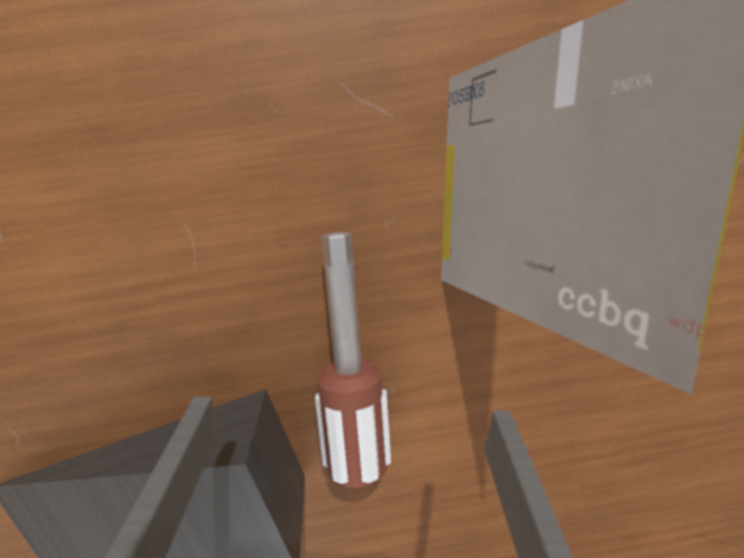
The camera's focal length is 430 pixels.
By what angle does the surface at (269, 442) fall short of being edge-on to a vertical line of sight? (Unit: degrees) Roughly 0°.
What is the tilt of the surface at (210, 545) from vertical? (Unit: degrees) Roughly 68°.
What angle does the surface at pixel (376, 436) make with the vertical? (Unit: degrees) Roughly 38°.
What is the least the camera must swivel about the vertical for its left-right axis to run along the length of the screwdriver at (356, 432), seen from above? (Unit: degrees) Roughly 86°.
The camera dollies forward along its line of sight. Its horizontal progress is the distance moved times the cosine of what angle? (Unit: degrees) Roughly 75°.
